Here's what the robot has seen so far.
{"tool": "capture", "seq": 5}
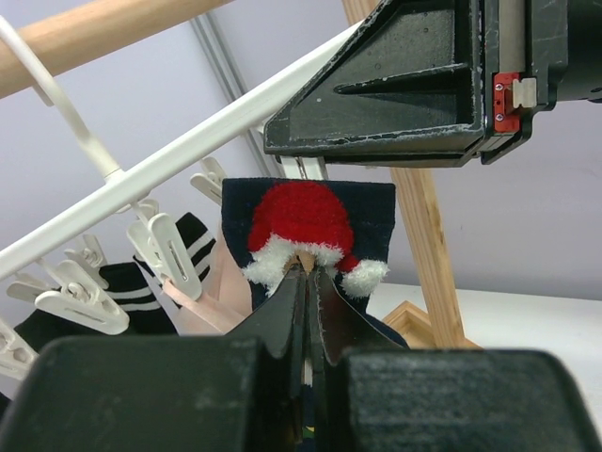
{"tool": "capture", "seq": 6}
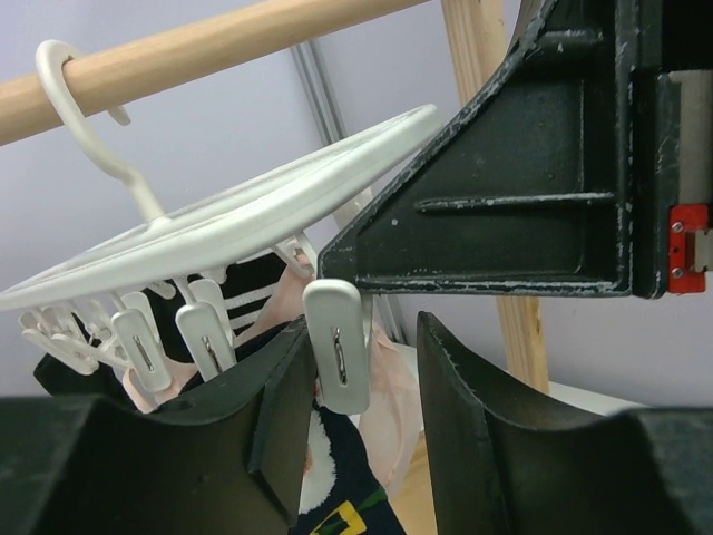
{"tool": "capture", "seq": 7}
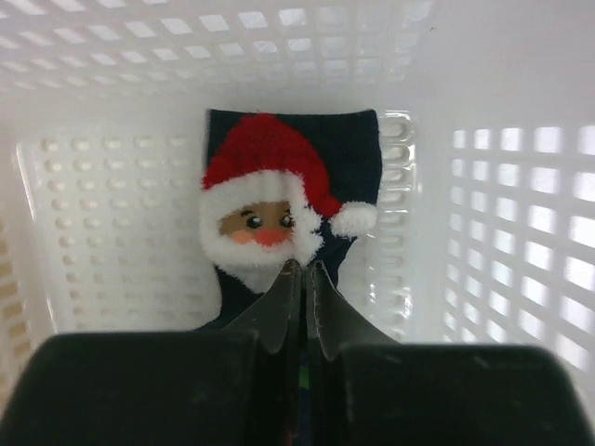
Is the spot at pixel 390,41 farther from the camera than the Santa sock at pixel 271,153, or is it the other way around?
The Santa sock at pixel 271,153

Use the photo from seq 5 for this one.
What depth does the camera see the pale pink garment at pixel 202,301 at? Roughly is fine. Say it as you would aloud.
Twenty-one centimetres

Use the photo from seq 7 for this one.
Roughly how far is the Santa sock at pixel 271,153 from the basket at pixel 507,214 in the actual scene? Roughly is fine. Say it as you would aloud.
Nine centimetres

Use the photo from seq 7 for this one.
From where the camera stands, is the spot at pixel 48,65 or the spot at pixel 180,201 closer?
The spot at pixel 48,65

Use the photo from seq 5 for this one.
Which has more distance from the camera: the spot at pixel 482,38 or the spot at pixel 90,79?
The spot at pixel 90,79

